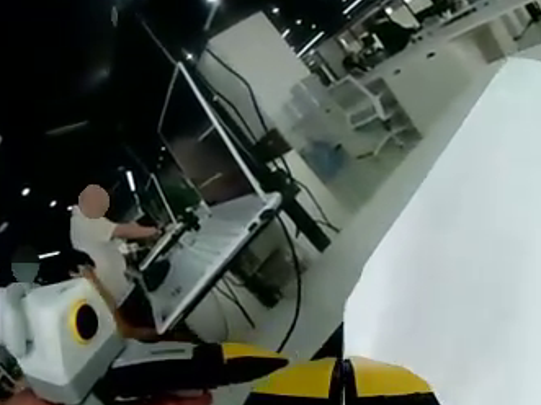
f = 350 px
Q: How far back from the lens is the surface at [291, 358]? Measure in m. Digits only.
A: 0.397
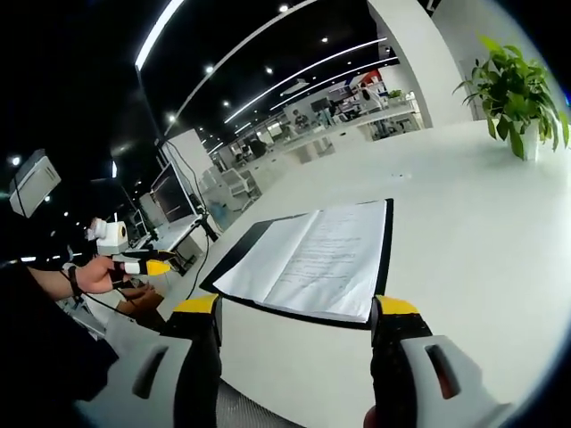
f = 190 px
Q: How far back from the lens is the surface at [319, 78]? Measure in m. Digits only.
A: 4.485
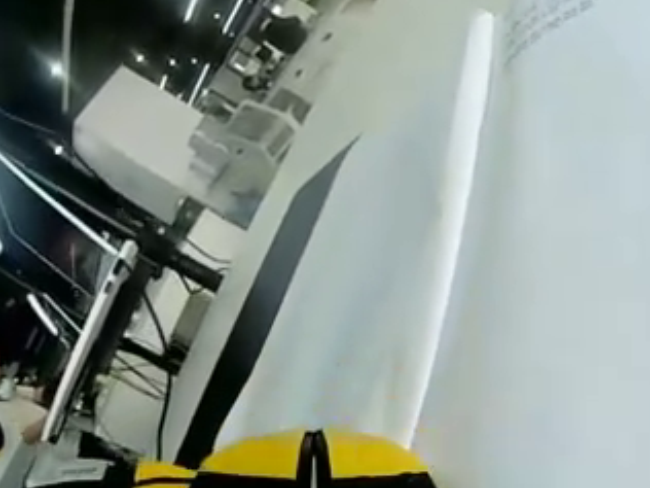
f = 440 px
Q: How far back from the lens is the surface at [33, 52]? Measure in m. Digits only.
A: 2.929
